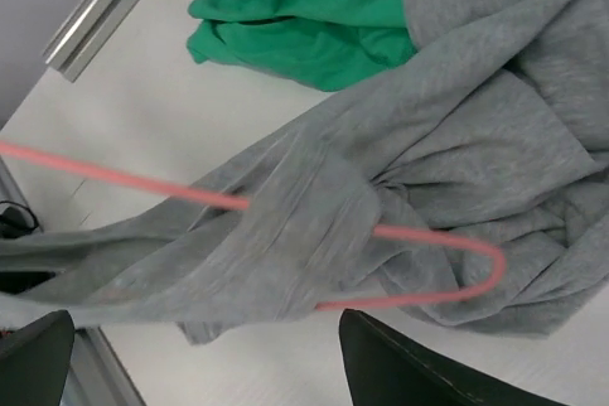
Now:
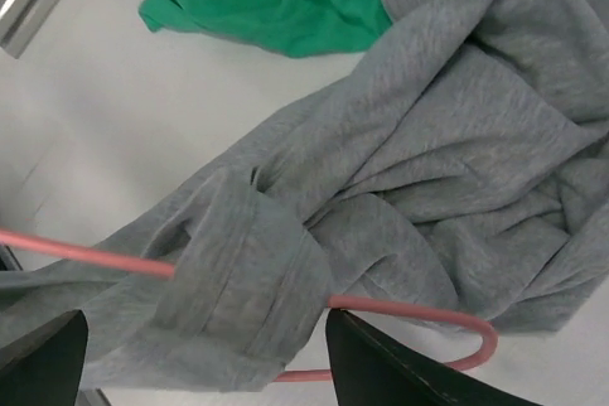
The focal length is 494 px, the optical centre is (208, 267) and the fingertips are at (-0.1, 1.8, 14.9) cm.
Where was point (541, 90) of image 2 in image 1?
[558, 118]
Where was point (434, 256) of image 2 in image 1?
[444, 257]
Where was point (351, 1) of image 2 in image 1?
[378, 43]
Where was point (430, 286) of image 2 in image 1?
[437, 283]
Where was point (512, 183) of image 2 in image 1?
[523, 194]
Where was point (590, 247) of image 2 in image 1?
[581, 259]
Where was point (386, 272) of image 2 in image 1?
[400, 266]
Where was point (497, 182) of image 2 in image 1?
[510, 191]
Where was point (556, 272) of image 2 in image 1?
[549, 280]
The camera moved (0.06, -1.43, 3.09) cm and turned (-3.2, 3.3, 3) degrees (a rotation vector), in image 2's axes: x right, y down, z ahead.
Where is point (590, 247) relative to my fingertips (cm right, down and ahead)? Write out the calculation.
Same point in image 1: (581, 259)
Lens distortion: small
Corrected for the turn = (581, 259) rotated by (3.2, -3.3, -3) degrees = (538, 214)
Disparity in x = 538 − 590 = -52 px
Pixels from centre = 538 − 208 = 330 px
Depth = (focal length × move right − pixels from centre × move ahead) ÷ disparity = (494 × 0.06 − 330 × 3.09) ÷ (-52) = (29.64 − 1019.7) ÷ (-52) = -990.06 ÷ (-52) = 19.0 cm
Right of the camera ≈ 14.9 cm
Down from the camera ≈ -0.8 cm
From the fingertips = (right, down, depth) − fingertips = (14.9, -0.8, 19.0) − (-0.1, 1.8, 14.9) = (15.0, -2.6, 4.1) cm
Between the fingers? no
